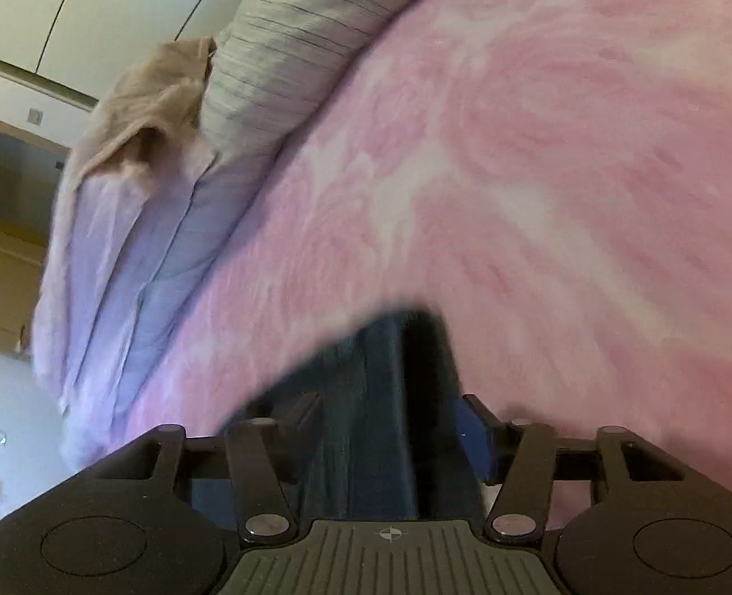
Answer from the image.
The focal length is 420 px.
Q1. Next, the distance between the surface at <455, 269> and the surface at <232, 178>. Answer in cm.
A1. 34.0 cm

Q2. How much is the distance from the surface at <545, 271> to the surface at <138, 382> (cm)?
A2. 74.2 cm

Q3. Need depth of the surface at <696, 584> from the camera. Answer in cm.
A3. 3.5 cm

